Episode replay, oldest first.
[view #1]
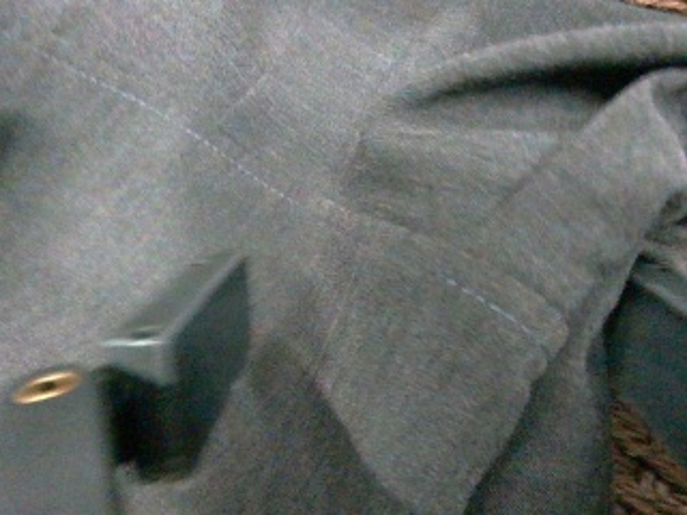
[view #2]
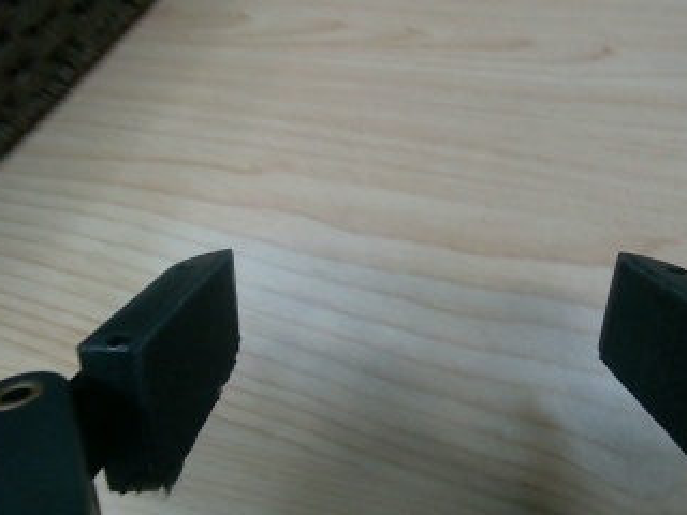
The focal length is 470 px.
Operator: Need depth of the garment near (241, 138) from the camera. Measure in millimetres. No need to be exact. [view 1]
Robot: 128
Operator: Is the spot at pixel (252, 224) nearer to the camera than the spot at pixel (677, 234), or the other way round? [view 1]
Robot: spot at pixel (677, 234)
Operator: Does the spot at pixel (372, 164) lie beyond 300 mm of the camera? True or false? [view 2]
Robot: false
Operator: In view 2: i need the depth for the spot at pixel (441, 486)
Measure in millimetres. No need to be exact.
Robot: 108
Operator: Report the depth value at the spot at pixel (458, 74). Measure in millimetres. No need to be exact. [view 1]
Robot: 90
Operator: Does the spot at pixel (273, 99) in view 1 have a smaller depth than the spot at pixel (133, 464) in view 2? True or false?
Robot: false
